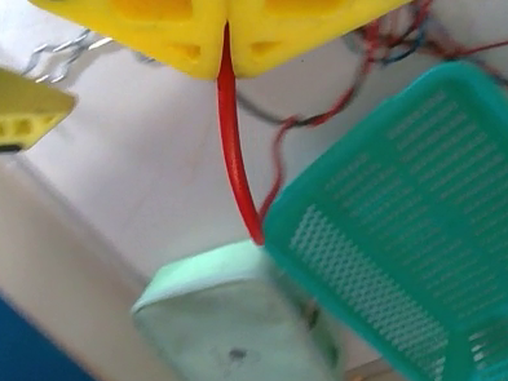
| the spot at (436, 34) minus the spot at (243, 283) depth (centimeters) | -9.0 |
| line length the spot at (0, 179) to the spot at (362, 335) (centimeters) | 55.8 |
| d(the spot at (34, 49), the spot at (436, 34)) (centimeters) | 44.9 |
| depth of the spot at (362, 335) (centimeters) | 55.6 |
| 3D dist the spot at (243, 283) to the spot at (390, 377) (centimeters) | 30.6 |
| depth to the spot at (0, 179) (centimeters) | 74.1 |
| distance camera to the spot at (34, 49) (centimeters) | 61.3 |
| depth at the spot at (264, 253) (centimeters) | 61.0 |
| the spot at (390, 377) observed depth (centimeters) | 72.9 |
